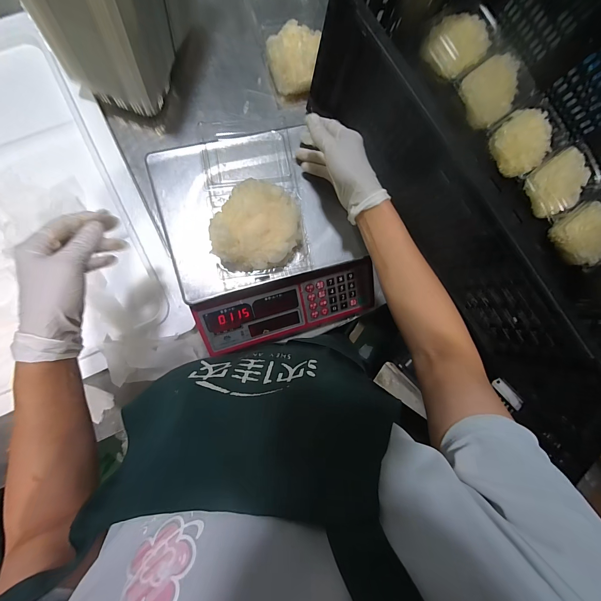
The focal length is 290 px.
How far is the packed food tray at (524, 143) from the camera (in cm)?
55.1
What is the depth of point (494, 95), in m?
0.53
